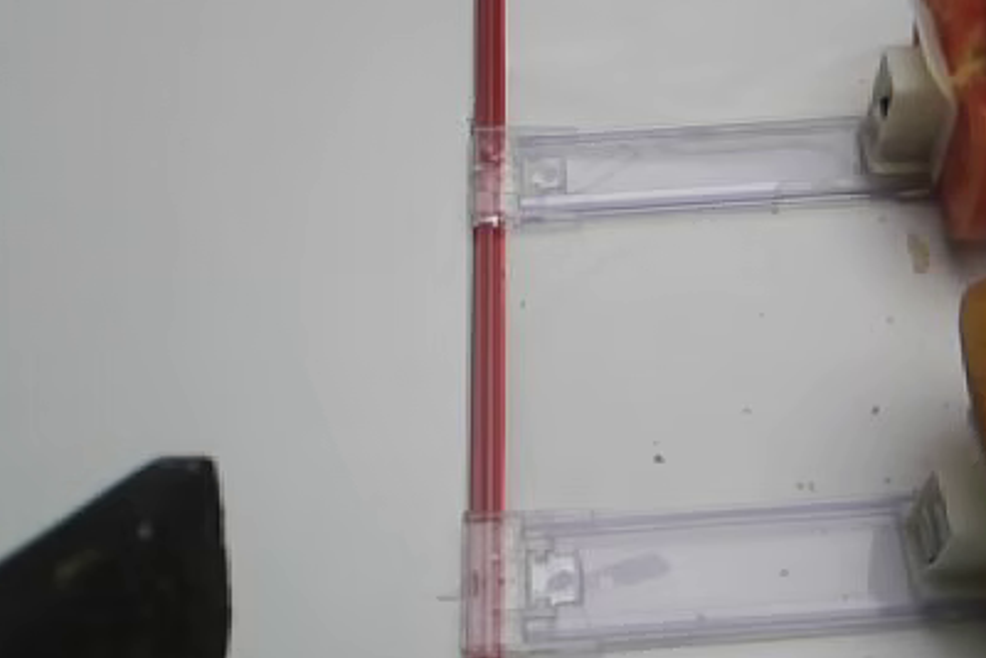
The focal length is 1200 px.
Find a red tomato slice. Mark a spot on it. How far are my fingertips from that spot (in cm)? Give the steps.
Where the fingertips would meet: at (626, 535), depth ≈ 12.1 cm
Red tomato slice: at (977, 166), depth ≈ 34.8 cm
Forward = object depth − fingertip depth = 34.8 − 12.1 = 22.7 cm
Right of the fingertips ≈ 10.3 cm
Down from the fingertips ≈ -5.4 cm
Distance = √(forward² + right² + down²) = √(22.7² + 10.3² + (-5.4)²) = 25.5 cm
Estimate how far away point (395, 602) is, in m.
0.331
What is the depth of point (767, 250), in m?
0.390
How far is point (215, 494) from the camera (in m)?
0.120
